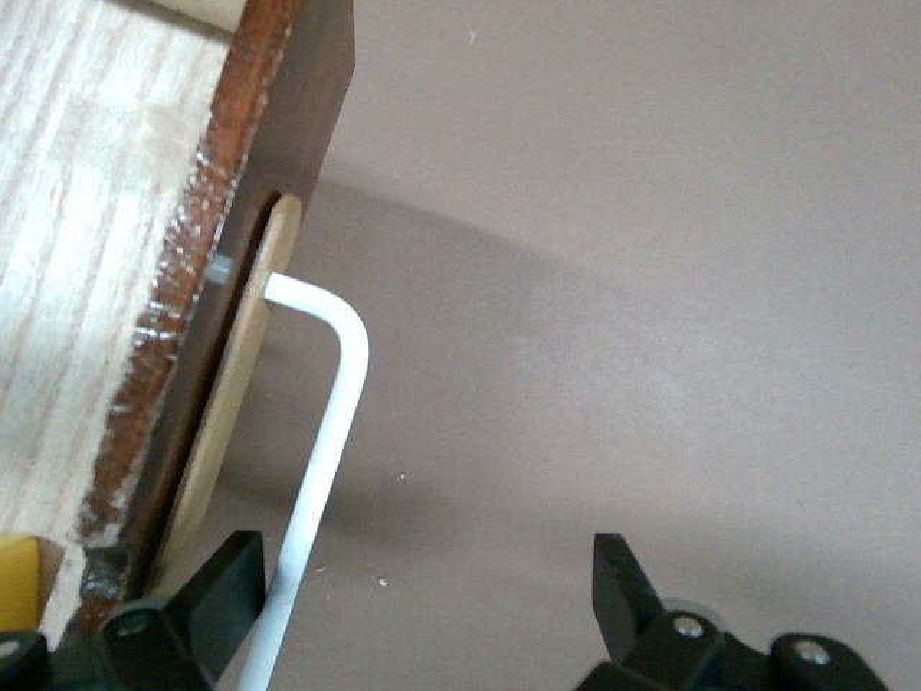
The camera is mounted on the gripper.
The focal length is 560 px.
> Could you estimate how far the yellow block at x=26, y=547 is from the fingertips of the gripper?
12.9 cm
